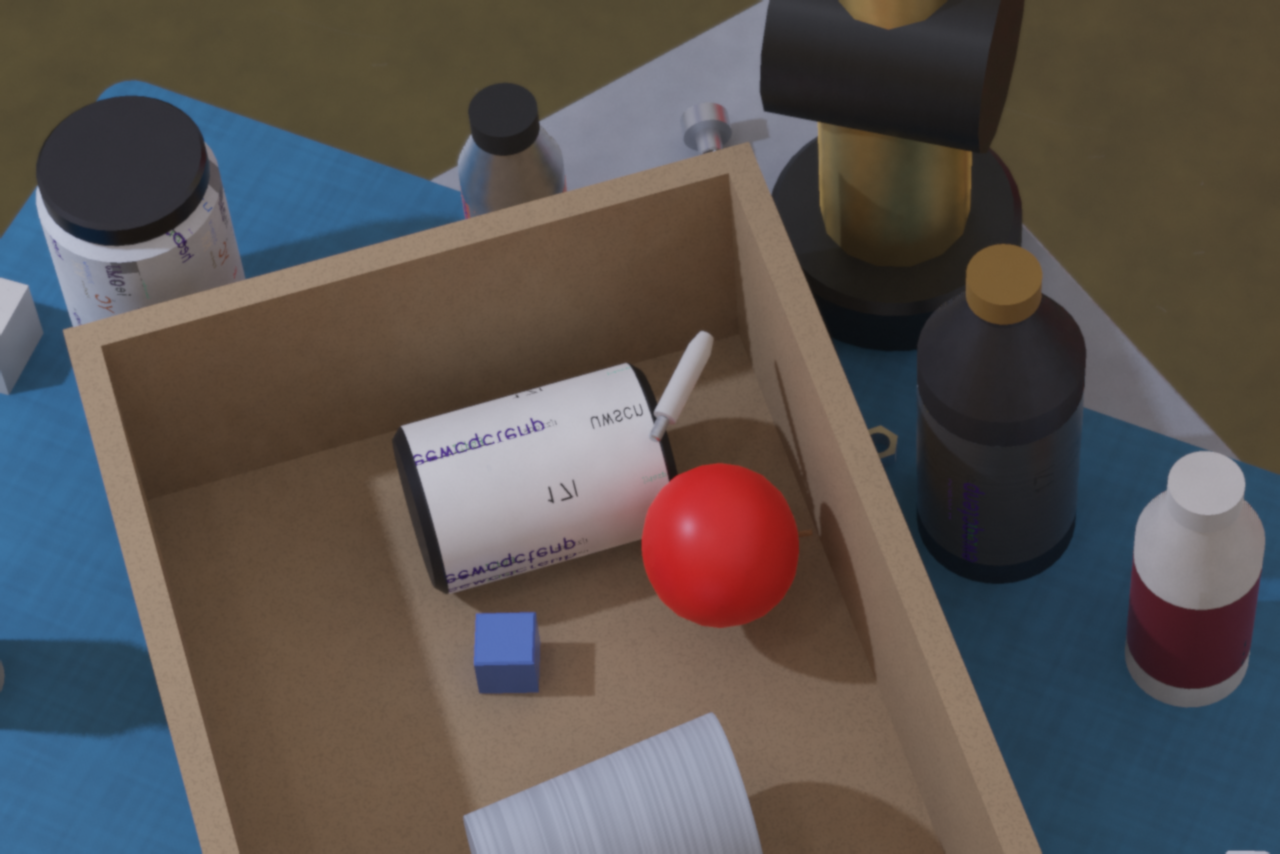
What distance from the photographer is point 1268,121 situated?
9.180ft

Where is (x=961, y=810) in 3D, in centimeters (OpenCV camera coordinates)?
(12.6, 15.0, 149.0)

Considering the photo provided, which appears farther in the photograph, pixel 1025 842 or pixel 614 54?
pixel 614 54

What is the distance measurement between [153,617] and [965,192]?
1.366 ft

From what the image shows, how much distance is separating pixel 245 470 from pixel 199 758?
0.789 feet

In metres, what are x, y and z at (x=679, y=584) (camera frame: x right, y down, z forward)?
(0.016, 0.065, 1.563)

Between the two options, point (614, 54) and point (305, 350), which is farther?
point (614, 54)

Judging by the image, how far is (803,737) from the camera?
5.226 ft

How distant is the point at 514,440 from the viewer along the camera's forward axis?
1.597 metres

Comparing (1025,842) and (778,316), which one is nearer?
(1025,842)

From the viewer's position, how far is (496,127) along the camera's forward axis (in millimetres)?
1633

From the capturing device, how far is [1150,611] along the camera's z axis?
60.94 inches

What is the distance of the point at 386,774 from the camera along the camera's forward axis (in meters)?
1.595

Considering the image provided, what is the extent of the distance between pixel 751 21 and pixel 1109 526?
32.9cm

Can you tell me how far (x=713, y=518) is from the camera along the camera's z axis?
5.103 feet

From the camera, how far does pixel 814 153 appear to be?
5.665 ft

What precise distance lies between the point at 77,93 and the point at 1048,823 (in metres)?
1.498
